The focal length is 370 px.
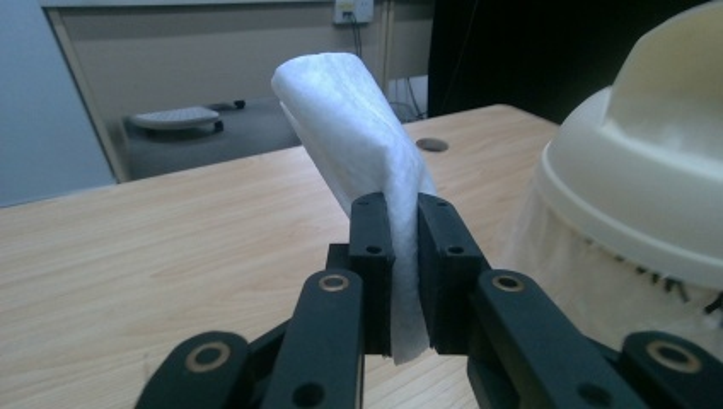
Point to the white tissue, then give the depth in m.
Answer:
(364, 138), 0.096 m

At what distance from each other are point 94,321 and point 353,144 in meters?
0.292

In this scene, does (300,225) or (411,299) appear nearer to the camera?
(411,299)

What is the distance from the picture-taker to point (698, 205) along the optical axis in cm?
15.9

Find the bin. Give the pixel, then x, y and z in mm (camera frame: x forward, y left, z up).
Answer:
(648,179), at (172, -134, 12)

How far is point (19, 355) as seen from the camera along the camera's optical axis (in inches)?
10.07

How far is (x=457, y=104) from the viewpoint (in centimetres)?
153.8

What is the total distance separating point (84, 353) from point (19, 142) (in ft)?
4.306

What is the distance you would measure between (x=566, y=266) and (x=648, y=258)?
44mm

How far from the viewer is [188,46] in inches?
50.70

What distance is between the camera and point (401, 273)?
90 millimetres

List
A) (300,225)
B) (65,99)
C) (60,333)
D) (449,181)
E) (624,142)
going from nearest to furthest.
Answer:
1. (624,142)
2. (60,333)
3. (300,225)
4. (449,181)
5. (65,99)

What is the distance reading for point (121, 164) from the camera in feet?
4.634

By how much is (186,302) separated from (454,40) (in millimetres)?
1412

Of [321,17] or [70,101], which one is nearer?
[70,101]

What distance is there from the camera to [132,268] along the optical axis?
1.072ft

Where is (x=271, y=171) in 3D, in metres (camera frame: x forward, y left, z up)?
(0.475, 0.115, 0.043)

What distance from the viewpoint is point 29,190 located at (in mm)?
1241

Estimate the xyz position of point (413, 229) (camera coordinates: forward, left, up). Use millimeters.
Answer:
(93, -13, -6)
